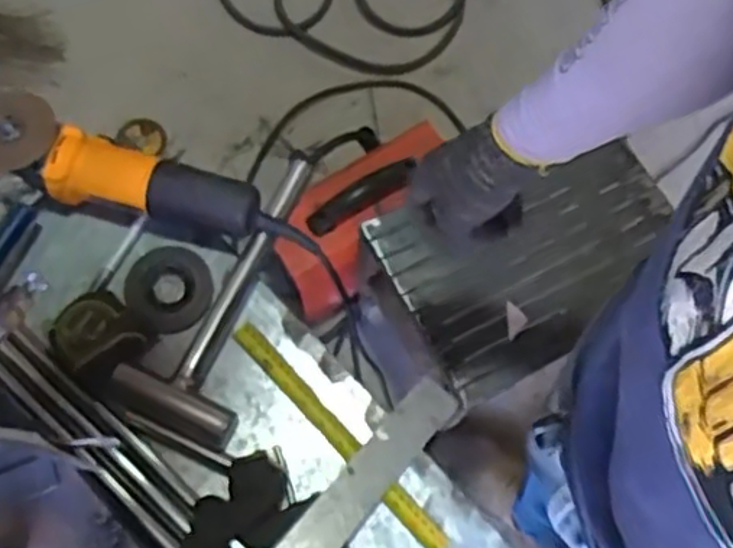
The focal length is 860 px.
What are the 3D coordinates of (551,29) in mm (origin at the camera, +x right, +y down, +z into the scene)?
(331, -438, 1574)

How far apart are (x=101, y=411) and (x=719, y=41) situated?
60.7 cm

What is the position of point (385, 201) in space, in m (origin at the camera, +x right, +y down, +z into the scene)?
(0.027, -0.103, 1.238)

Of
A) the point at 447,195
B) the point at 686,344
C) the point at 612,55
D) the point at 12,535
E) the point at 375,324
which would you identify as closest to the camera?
the point at 686,344

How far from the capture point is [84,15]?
1.568 metres

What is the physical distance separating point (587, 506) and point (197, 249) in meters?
0.477

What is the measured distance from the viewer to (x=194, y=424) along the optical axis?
2.590 ft

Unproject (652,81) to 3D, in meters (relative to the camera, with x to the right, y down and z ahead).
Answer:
(0.164, -0.110, 0.504)

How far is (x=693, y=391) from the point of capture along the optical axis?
0.366 metres

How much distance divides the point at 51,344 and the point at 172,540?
0.737 feet

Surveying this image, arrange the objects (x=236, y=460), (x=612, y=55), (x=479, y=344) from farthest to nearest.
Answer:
(x=479, y=344) > (x=236, y=460) > (x=612, y=55)

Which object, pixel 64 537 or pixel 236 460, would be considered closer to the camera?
pixel 64 537

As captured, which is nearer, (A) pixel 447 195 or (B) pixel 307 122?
(A) pixel 447 195

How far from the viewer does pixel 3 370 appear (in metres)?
0.784

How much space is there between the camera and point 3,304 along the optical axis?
2.132 ft

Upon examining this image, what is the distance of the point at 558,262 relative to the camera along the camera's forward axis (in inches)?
41.25

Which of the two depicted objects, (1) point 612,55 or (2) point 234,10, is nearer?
(1) point 612,55

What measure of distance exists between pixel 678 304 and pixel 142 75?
1371 millimetres

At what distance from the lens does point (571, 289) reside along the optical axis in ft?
3.380

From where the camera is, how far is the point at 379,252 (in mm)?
1050

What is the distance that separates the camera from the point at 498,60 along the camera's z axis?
1572mm

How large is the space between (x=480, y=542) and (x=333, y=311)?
641 mm

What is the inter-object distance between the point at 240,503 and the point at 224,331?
0.167 metres
